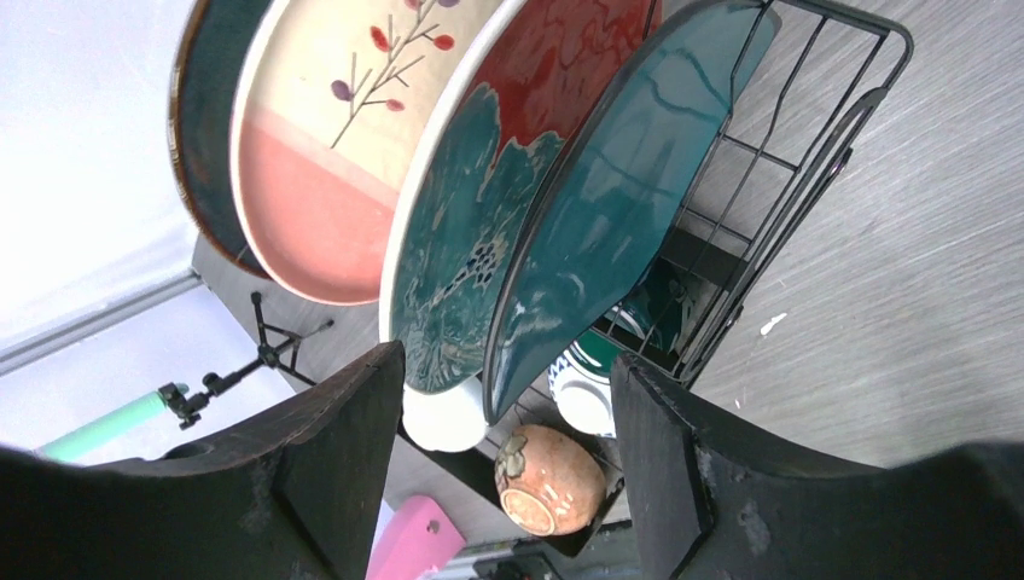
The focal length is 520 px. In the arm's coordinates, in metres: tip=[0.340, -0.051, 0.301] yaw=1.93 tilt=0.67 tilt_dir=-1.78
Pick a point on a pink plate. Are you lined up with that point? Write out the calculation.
Pink plate: pixel (326, 181)
Spot straight below the gripper: (747, 136)
Error right in the picture ~ -0.133 m
Error up in the picture ~ 0.010 m (as if seen from straight overhead; perspective puts the point's pixel below the landing spot)
Picture right, in the arm's axes = (cos(yaw), sin(yaw)) = (cos(1.93), sin(1.93)) = (-0.352, 0.936)
Picture up, in the arm's axes = (-sin(yaw), cos(yaw)) = (-0.936, -0.352)
Move = error right * picture right + error up * picture up = -0.133 * (-0.352, 0.936) + 0.010 * (-0.936, -0.352) = (0.037, -0.128) m
Target = tip + move = (0.340, -0.051) + (0.037, -0.128) = (0.377, -0.179) m
Length of the move = sqrt(0.037**2 + (-0.128)**2) = 0.133 m
Lined up (within 0.02 m)? 0.133 >= 0.02, so no
